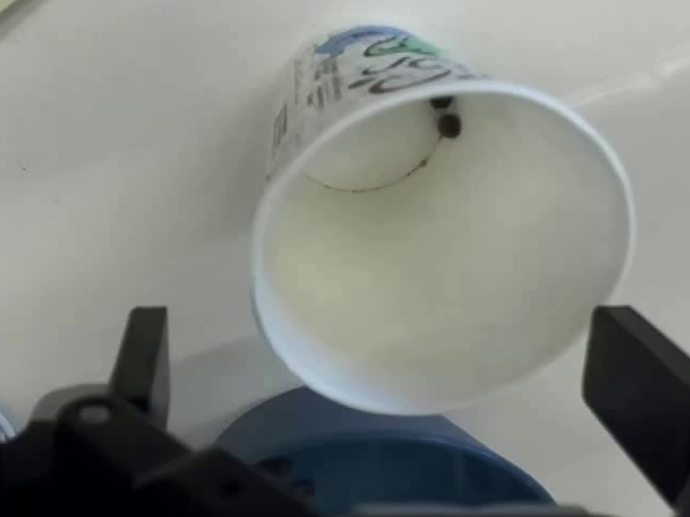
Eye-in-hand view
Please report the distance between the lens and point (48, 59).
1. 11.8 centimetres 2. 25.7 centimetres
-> 2
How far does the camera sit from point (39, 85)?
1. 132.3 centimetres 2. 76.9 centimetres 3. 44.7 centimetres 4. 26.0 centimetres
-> 4
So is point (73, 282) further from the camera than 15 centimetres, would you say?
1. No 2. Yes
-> 2
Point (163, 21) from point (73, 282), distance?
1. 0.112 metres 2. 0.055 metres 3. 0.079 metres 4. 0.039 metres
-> 1
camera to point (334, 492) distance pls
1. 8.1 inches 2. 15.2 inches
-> 2
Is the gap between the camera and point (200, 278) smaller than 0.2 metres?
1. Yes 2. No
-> 2
